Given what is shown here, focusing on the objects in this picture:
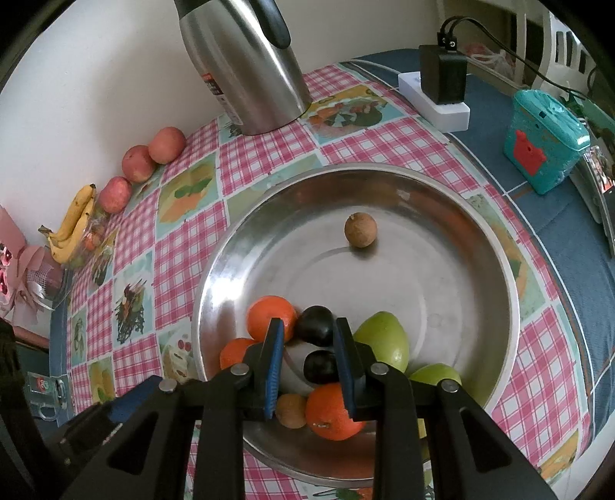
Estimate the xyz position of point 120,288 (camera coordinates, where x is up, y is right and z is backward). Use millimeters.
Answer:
(-36, -281, -273)

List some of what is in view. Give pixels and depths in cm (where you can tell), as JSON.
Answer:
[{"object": "black plug", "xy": [442, 92], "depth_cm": 16.4}, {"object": "plums", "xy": [321, 364], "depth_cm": 13.7}, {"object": "steel kettle", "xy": [245, 65]}, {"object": "steel bowl", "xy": [454, 214], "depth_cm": 14.1}, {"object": "teal box", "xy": [543, 142]}]

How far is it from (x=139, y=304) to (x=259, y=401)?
267 mm

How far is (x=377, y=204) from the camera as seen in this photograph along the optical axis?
18.1 centimetres

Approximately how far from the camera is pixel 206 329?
0.169m

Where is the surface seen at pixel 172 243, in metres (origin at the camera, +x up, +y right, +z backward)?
(0.027, -0.168, -0.260)

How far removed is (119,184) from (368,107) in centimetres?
45.8

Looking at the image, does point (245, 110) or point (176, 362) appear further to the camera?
point (245, 110)

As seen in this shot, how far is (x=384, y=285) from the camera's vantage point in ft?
0.544

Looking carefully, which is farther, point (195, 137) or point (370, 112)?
point (195, 137)

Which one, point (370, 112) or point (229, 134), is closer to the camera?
point (370, 112)

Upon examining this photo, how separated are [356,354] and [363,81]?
375 millimetres

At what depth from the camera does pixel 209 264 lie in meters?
0.182

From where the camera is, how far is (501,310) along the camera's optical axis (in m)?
0.108

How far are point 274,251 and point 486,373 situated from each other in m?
0.188

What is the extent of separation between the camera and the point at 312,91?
30.3 centimetres

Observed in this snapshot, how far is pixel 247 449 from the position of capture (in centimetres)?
11.8

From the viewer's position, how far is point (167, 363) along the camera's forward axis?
0.200 m
